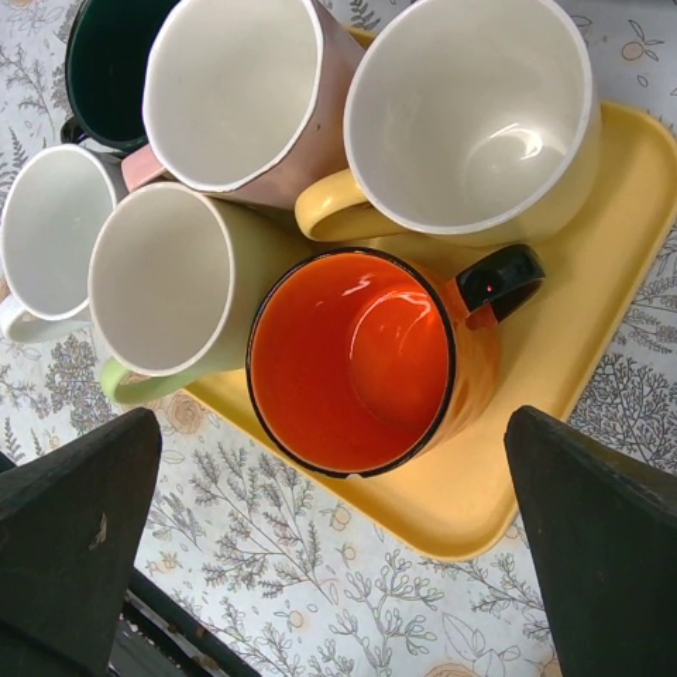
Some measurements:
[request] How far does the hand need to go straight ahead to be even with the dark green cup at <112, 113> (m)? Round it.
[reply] 0.20m
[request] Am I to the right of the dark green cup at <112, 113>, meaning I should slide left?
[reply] Yes
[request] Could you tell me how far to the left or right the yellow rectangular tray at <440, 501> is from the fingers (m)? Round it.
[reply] 0.05m to the right
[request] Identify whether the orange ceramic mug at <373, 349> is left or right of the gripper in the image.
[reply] Right
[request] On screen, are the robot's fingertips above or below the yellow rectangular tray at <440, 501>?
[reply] Above
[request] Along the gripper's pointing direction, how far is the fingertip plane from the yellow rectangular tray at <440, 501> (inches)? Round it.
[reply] 2in
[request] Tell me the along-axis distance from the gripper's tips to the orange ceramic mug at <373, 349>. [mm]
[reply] 115mm
